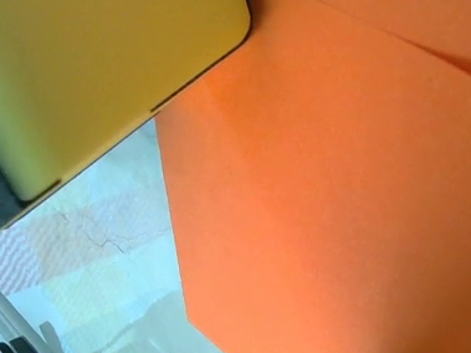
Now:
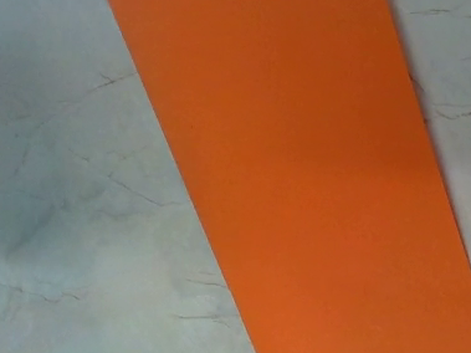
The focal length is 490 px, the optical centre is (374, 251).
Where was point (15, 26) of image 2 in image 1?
out of view
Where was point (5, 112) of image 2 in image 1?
out of view
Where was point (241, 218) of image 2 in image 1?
[389, 195]
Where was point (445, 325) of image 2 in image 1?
out of view
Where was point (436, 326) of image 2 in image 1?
out of view
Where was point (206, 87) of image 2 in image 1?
out of view
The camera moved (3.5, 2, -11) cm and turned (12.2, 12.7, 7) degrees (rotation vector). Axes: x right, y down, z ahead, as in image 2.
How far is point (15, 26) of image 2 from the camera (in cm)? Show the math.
Match in image 1: out of view, so can't triangulate
Depth by eye ≈ 20.6 cm
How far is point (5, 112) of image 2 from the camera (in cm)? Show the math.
Match in image 1: out of view, so can't triangulate
Depth by eye ≈ 22.7 cm
